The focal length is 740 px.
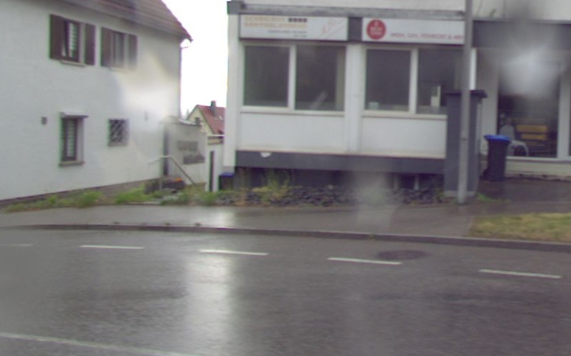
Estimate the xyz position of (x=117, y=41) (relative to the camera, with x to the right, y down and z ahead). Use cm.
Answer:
(-595, -488, 2866)

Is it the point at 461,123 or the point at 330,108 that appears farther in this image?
the point at 330,108

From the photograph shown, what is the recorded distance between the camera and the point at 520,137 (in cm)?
1728

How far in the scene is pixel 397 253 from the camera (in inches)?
371

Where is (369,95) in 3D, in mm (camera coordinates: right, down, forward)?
(1854, -1780, 16277)

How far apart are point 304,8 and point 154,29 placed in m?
14.0

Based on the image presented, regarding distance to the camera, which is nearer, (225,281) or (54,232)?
(54,232)

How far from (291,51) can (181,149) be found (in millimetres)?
16697

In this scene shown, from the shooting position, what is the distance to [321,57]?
16.5 m

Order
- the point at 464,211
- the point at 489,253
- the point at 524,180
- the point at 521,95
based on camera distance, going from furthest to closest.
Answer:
1. the point at 521,95
2. the point at 524,180
3. the point at 464,211
4. the point at 489,253

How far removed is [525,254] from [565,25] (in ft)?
25.6

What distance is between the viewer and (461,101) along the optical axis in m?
13.3

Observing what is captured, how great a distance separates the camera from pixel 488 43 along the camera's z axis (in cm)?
1537

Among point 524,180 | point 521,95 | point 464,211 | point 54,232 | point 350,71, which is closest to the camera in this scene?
point 464,211

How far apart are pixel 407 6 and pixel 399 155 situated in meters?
3.26

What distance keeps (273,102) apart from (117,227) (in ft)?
17.3

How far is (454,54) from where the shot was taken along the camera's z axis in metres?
15.7

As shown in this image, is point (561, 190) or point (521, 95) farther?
point (521, 95)

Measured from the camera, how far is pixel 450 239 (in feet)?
32.3

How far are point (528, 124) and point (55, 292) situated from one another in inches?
604

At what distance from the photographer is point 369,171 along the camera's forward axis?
16236mm

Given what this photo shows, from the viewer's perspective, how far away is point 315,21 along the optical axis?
16.2 metres

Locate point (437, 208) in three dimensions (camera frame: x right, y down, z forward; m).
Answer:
(2.73, 0.56, 13.09)
